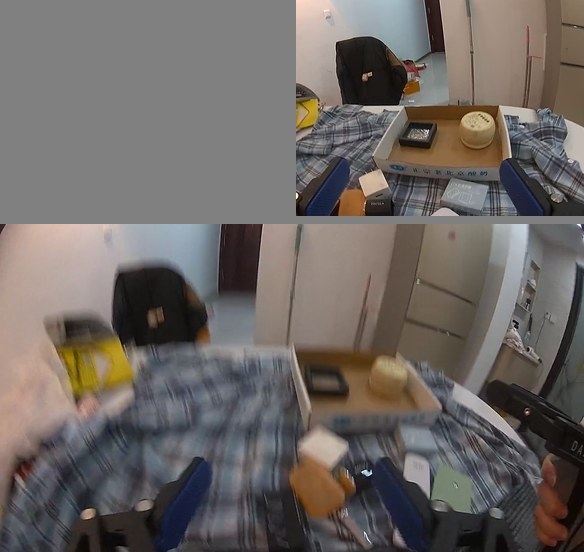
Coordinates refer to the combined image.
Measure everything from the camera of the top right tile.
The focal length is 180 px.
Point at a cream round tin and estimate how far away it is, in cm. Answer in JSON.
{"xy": [478, 129], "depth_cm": 32.3}
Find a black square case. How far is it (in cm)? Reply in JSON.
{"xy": [418, 135], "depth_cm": 39.2}
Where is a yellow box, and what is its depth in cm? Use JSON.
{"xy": [297, 114], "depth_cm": 54.9}
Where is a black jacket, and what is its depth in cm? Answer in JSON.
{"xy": [368, 70], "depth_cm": 148.8}
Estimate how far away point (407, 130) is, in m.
0.410
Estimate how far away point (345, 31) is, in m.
2.006
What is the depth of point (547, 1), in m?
0.972
